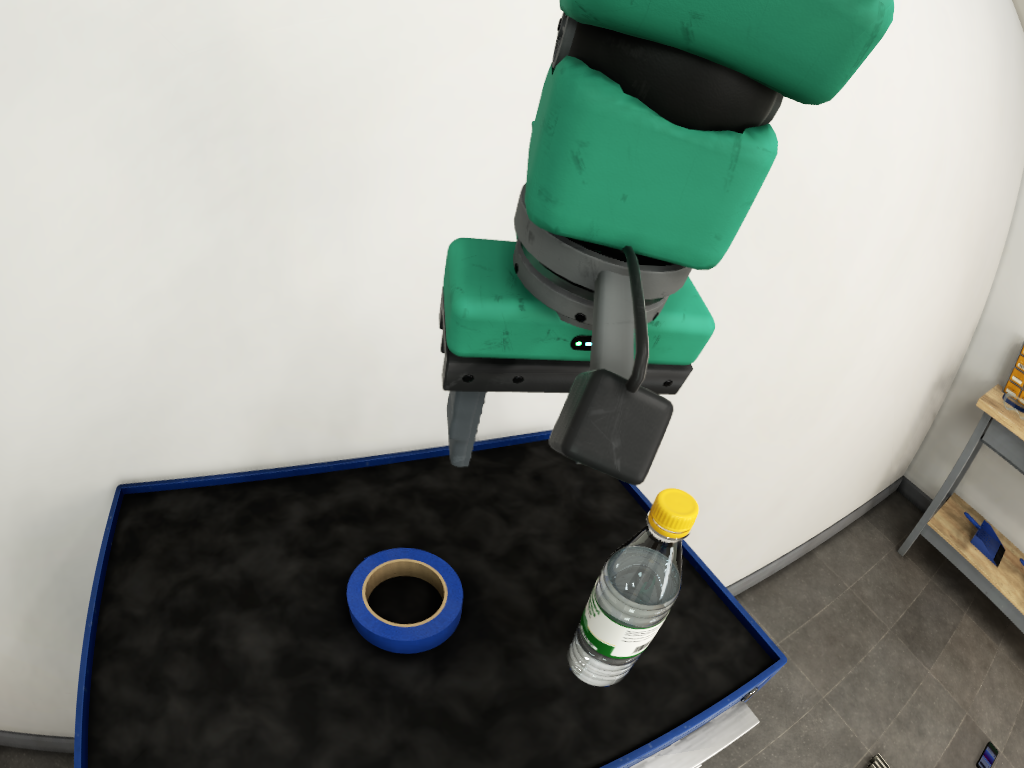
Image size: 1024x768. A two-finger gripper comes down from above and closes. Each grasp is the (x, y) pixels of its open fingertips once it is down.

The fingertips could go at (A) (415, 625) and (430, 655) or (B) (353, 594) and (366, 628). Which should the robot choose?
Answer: A

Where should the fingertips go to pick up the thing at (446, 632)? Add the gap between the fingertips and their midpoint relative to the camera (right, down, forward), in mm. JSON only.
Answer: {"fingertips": [[338, 602], [380, 603]], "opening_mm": 42, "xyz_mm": [-149, 214, 426]}

